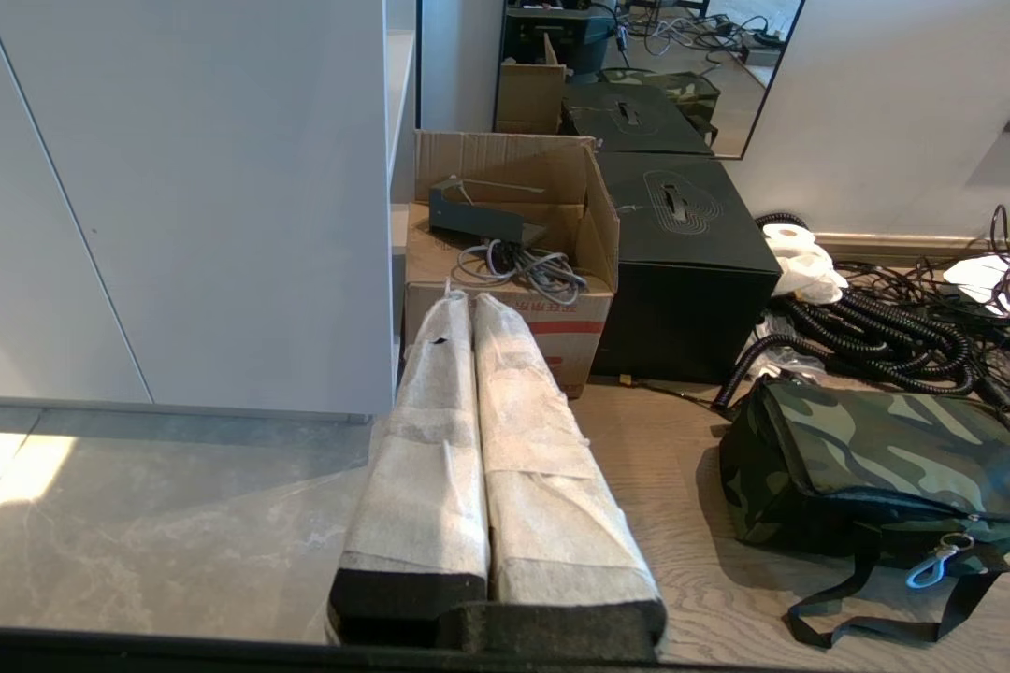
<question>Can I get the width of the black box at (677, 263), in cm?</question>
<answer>Roughly 23.8 cm.</answer>
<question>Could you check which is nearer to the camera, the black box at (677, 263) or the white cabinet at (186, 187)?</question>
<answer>The white cabinet.</answer>
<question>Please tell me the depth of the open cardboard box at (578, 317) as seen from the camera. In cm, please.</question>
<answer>Roughly 90.5 cm.</answer>
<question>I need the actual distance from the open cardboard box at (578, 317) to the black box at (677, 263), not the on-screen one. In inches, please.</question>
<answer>Roughly 6.7 in.</answer>
